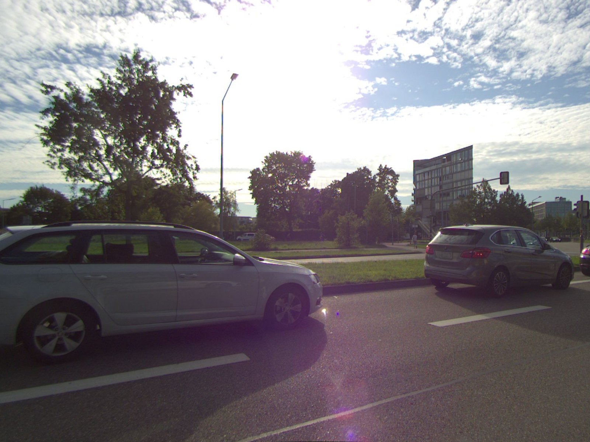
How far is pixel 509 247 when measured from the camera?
25.7ft

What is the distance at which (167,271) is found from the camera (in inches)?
178

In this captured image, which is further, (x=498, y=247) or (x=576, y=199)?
(x=576, y=199)

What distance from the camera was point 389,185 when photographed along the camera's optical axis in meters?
74.5

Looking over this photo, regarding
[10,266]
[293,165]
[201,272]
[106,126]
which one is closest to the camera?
[10,266]

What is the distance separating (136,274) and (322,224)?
7040 cm

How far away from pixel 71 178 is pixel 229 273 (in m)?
21.3

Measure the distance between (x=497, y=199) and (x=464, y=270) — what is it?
79.0m

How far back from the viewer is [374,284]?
875 centimetres

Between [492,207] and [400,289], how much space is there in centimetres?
7543

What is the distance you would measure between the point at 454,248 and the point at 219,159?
17.8 metres

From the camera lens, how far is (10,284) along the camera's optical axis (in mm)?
3873

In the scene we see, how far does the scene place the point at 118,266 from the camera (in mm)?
4304

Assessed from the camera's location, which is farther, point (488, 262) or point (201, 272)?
point (488, 262)

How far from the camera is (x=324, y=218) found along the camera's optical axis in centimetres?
7565

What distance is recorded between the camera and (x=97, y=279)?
4155mm

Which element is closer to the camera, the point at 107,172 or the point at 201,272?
the point at 201,272

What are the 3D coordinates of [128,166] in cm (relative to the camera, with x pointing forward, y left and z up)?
(2018, 888, 281)

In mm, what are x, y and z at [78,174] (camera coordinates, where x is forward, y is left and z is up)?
(21715, 12294, 2536)

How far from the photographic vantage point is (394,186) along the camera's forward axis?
244 ft

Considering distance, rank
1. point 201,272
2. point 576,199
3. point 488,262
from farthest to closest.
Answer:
point 576,199 → point 488,262 → point 201,272

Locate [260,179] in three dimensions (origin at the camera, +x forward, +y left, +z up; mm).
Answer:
(79754, 7300, 8628)

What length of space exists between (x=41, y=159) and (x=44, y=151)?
0.50 m
